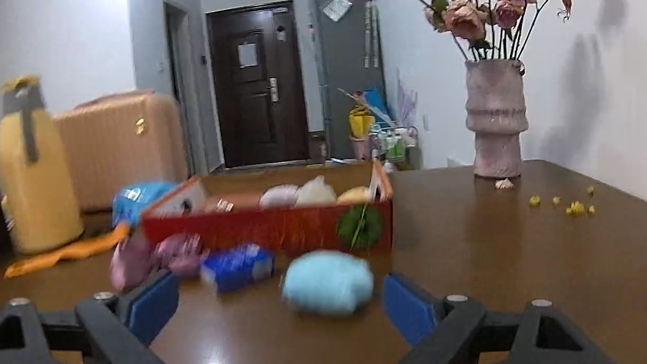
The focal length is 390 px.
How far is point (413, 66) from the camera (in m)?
2.123
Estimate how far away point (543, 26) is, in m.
0.713
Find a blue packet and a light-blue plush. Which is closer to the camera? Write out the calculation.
Blue packet: at (236, 266), depth ≈ 41.3 cm
Light-blue plush: at (328, 281), depth ≈ 33.7 cm
Compare the depths: 33.7 < 41.3
Answer: light-blue plush
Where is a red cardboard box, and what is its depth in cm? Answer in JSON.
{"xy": [270, 226], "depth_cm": 46.7}
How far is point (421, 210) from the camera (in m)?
0.587
